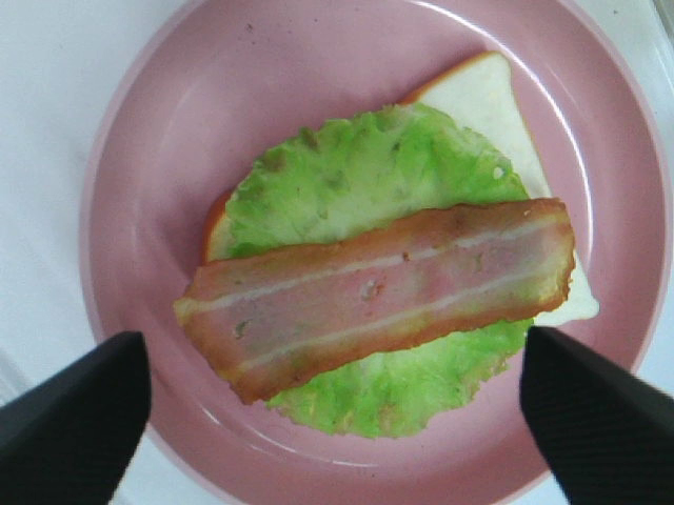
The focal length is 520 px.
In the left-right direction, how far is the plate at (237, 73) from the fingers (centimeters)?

3.3 cm left

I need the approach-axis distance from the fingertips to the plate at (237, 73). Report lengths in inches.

3.5 in

